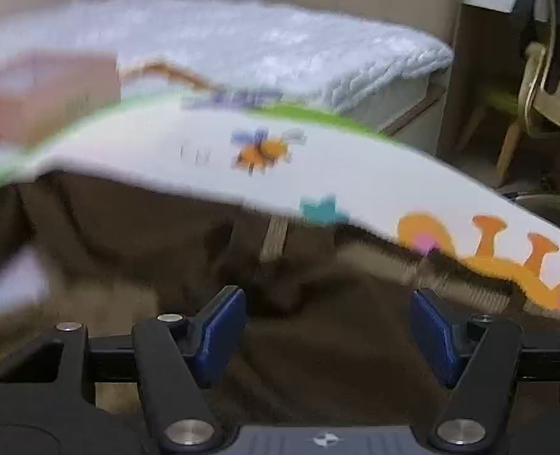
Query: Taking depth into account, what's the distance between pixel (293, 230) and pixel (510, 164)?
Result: around 140.2 centimetres
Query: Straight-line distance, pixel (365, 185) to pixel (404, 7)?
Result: around 105.7 centimetres
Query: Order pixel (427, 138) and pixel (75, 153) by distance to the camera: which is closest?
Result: pixel (75, 153)
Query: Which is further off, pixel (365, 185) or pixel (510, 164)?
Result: pixel (510, 164)
